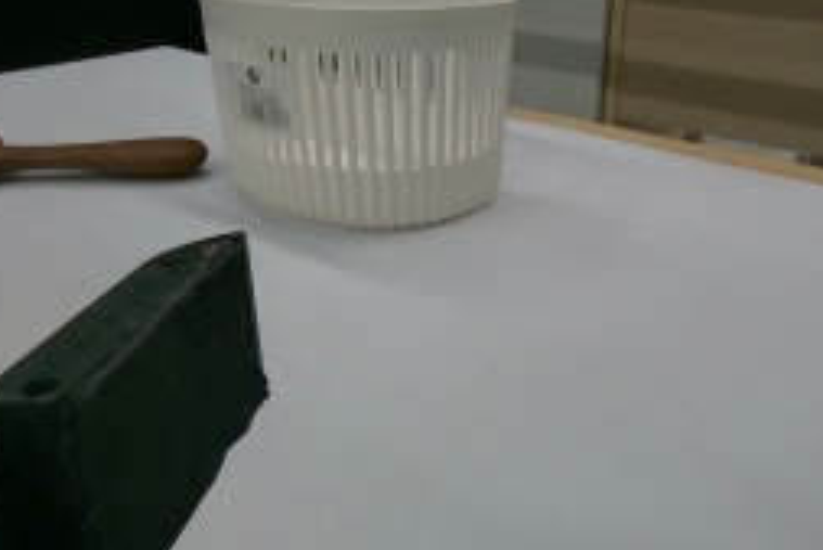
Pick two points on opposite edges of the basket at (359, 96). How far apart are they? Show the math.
True size ≈ 13.7 cm
Edge pixels: (216, 84), (510, 28)
Size in pixels = sqrt((510 - 216)^2 + (84 - 28)^2) = 299 px
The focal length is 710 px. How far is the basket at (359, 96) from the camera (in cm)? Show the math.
Distance from the camera = focal length * true size / size in pixels = 710 * 13.7 / 299 = 32.5 cm
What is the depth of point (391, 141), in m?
0.308
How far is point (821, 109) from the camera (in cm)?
136.4
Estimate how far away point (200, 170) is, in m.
0.391
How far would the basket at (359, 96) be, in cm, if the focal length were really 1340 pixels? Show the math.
Distance from the camera = focal length * true size / size in pixels = 1340 * 13.7 / 299 = 61.4 cm
